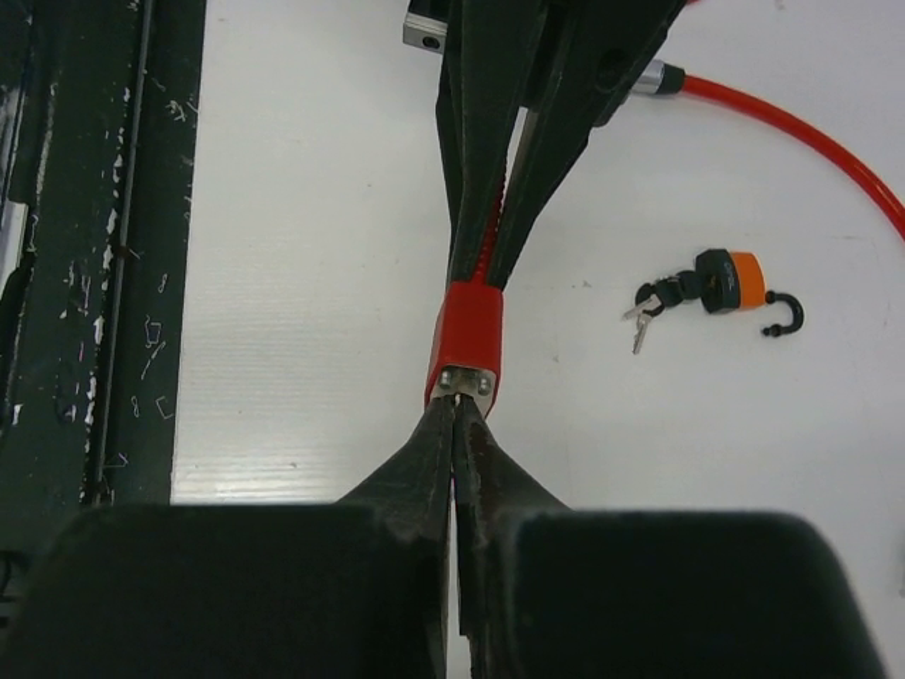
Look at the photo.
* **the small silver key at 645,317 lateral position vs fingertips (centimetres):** right by 13.4
